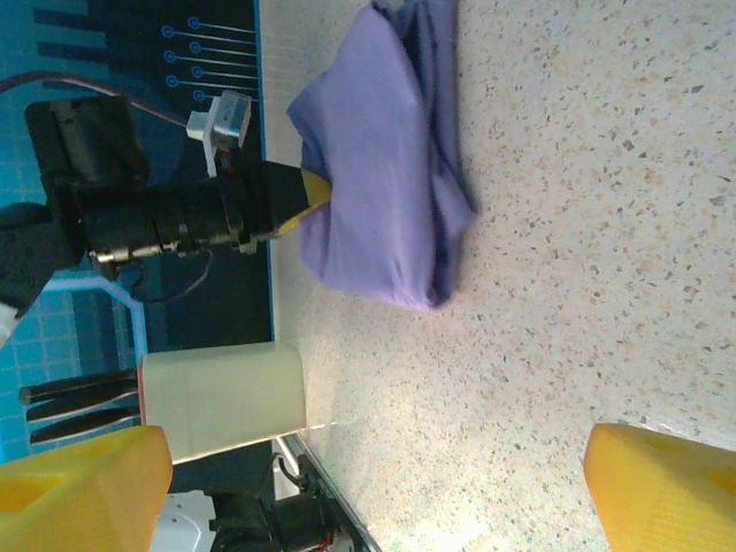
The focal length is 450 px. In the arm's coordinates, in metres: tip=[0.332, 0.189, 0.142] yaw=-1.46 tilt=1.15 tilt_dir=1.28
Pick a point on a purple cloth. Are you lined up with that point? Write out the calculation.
Purple cloth: pixel (374, 121)
Where the gripper would land if it went straight down: (727, 364)
Error right in the image ≈ -0.201 m
Error up in the image ≈ 0.123 m
Image right, in the arm's axes = (cos(yaw), sin(yaw)) = (cos(-1.46), sin(-1.46)) = (0.111, -0.994)
Image up, in the arm's axes = (-sin(yaw), cos(yaw)) = (0.994, 0.111)
Move = error right × image right + error up × image up = -0.201 × (0.111, -0.994) + 0.123 × (0.994, 0.111) = (0.100, 0.213) m
Goal = tip + move = (0.332, 0.189) + (0.100, 0.213) = (0.432, 0.402) m
Distance to move = √(0.100² + 0.213²) = 0.235 m
Lined up (within 0.02 m)? 0.235 ≥ 0.02, so no
